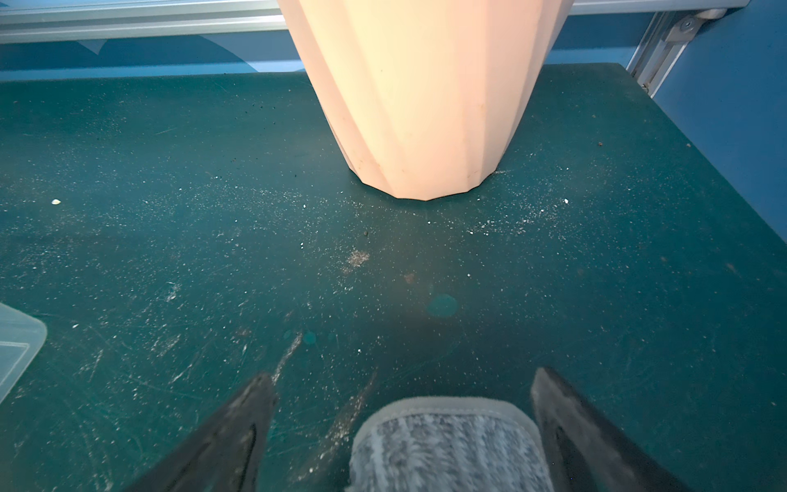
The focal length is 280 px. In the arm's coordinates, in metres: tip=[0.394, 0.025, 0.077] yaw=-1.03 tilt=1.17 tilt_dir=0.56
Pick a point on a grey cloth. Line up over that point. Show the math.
Grey cloth: at (447, 447)
Going straight down, the gripper lands at: (409, 411)
Offset right in the image ≈ 0.015 m
Offset up in the image ≈ -0.012 m
Image right, in the arm's axes = (cos(yaw), sin(yaw)) = (cos(-1.03), sin(-1.03)) = (0.515, -0.857)
Image up, in the arm's axes = (-sin(yaw), cos(yaw)) = (0.857, 0.515)
Move = offset right × image right + offset up × image up = 0.015 × (0.515, -0.857) + (-0.012) × (0.857, 0.515) = (-0.003, -0.019) m
Goal = tip + move = (0.394, 0.025) + (-0.003, -0.019) = (0.391, 0.006) m
Distance to move = √((-0.003)² + (-0.019)²) = 0.019 m
Lined up to begin with (within 0.02 m)? 0.019 < 0.02, so yes
